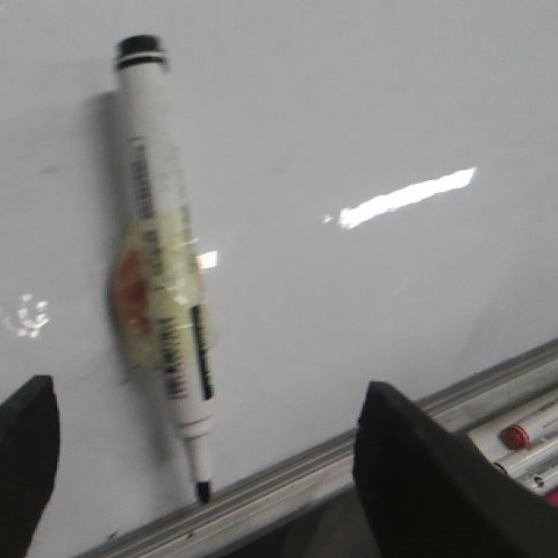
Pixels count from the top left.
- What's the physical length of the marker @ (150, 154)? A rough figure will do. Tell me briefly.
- Looks like 15 cm.
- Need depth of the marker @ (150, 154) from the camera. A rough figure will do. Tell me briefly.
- Estimated at 17 cm.
